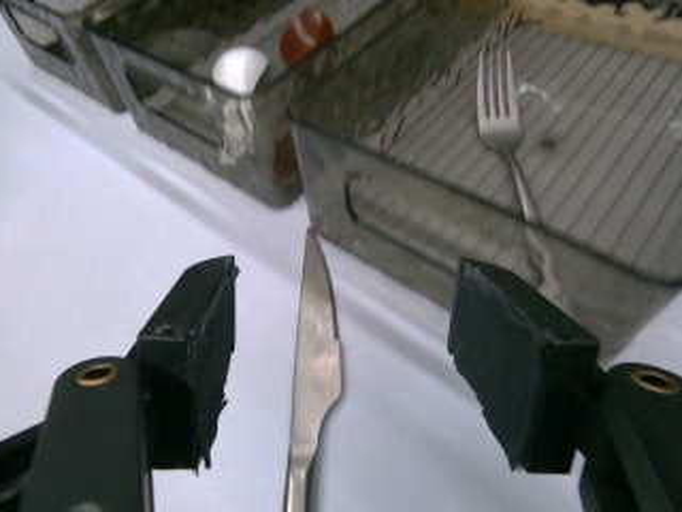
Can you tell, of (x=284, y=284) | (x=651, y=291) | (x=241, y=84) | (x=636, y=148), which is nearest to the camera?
(x=651, y=291)

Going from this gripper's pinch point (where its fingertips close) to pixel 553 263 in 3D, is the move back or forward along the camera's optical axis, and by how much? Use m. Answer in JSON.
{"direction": "forward", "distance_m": 0.040}

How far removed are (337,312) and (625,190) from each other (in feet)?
0.535

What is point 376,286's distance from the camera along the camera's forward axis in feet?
0.744

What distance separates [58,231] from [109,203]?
34 millimetres

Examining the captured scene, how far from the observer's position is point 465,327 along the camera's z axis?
0.096 metres

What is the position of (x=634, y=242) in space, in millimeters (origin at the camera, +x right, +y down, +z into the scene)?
(139, -7, 233)

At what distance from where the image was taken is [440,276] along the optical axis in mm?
204

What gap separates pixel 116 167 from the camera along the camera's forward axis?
297mm

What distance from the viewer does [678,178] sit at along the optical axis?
255 millimetres

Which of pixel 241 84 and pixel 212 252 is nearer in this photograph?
pixel 212 252

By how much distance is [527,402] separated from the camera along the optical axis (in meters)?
0.075

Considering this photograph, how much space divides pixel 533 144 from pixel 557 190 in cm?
3.8

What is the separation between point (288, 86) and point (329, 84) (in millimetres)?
21

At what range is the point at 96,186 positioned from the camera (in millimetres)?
288

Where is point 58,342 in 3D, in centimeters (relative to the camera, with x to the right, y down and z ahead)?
(-14.3, 4.4, 22.1)

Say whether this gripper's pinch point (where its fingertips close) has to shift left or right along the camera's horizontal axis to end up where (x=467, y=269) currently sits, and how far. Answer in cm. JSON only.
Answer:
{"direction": "right", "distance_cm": 2.7}

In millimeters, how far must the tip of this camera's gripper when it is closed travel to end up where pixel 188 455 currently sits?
53

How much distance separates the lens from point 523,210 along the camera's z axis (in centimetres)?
24.9

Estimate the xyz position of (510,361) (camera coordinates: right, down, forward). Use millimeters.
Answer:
(28, 18, 80)

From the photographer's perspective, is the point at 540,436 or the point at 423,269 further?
the point at 423,269

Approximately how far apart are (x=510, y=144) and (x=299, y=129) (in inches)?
5.68

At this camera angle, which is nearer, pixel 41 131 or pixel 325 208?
pixel 325 208

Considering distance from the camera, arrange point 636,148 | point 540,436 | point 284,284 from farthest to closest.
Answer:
point 636,148, point 284,284, point 540,436

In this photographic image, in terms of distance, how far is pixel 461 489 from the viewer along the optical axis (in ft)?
0.566

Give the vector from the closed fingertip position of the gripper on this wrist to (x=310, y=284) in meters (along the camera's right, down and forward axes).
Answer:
(-0.014, 0.005, 0.112)

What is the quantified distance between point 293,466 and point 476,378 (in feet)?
0.370
